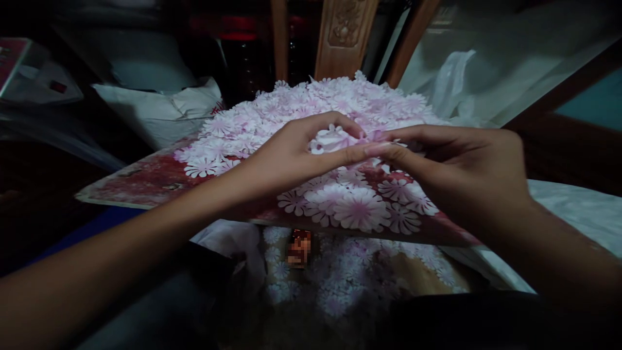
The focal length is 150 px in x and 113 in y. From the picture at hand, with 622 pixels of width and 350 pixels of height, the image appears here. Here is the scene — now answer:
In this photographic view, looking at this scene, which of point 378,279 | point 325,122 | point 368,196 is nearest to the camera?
point 325,122

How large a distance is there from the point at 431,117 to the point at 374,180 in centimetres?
33.4

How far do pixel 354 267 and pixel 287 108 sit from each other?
0.703 metres

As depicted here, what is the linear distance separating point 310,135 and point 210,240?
26.39 inches

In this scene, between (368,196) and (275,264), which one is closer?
(368,196)

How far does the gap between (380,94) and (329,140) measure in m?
0.396

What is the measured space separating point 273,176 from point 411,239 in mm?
203

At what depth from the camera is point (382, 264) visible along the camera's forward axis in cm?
54.7

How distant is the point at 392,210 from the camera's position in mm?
206

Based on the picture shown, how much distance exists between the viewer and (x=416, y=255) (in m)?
0.576

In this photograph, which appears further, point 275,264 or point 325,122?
point 275,264

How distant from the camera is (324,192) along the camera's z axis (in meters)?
0.210

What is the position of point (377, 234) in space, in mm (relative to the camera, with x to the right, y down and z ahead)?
(91, 97, 188)

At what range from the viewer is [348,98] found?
1.242ft

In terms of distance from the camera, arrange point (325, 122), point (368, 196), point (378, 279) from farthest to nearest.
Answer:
1. point (378, 279)
2. point (368, 196)
3. point (325, 122)

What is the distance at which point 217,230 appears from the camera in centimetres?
59.0

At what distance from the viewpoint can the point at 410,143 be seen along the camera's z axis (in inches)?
5.55

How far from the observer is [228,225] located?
599mm

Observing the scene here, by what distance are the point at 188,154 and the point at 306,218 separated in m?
0.278

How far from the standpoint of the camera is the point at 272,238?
1.966 ft

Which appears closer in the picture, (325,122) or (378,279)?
(325,122)

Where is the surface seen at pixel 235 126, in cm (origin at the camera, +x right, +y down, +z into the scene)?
(-15.1, -14.2, 33.8)

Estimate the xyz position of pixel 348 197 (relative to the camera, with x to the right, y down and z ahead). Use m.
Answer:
(0.056, 0.038, 0.194)
